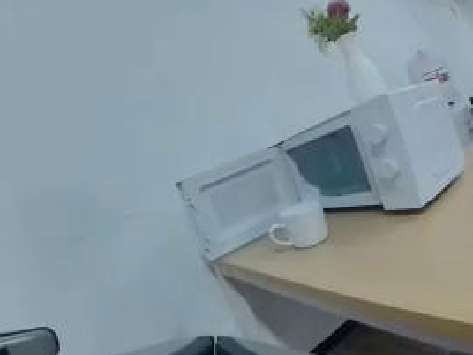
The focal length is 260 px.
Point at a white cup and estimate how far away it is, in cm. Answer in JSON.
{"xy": [306, 225], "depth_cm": 57.3}
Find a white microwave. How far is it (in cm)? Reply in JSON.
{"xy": [392, 152], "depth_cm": 47.9}
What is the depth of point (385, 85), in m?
0.613
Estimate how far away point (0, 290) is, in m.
0.700
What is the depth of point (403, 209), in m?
0.503
